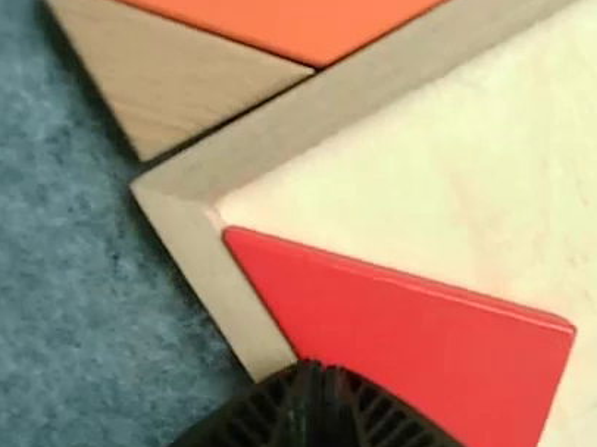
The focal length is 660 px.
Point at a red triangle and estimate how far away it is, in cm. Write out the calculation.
Location: (424, 343)
Opposite edges: (268, 307), (549, 408)
Apparent size = √((549 - 268)² + (408 - 307)²) = 299 px
True size ≈ 6.0 cm
Distance from the camera = focal length · true size / apparent size = 660 · 6.0 / 299 = 13.2 cm
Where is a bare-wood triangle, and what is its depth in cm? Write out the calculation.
Location: (159, 78)
Opposite edges: (132, 148), (176, 22)
Apparent size = √((176 - 132)² + (148 - 22)²) = 133 px
True size ≈ 2.3 cm
Distance from the camera = focal length · true size / apparent size = 660 · 2.3 / 133 = 11.4 cm
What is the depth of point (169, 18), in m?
0.112
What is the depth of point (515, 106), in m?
0.124
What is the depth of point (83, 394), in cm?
13.2
